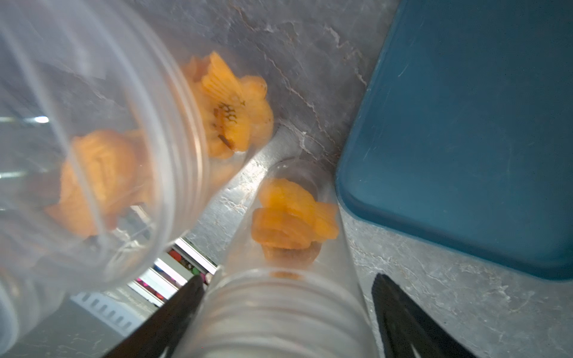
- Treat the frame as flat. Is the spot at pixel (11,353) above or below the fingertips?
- The spot at pixel (11,353) appears below the fingertips in the frame.
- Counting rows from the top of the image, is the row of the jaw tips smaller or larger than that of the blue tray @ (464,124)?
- The row number is larger for the jaw tips.
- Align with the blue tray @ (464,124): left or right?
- The answer is right.
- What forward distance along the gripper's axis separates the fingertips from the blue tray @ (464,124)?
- Approx. 77 mm.
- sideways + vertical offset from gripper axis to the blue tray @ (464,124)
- Shift 121 mm to the right and 54 mm up.
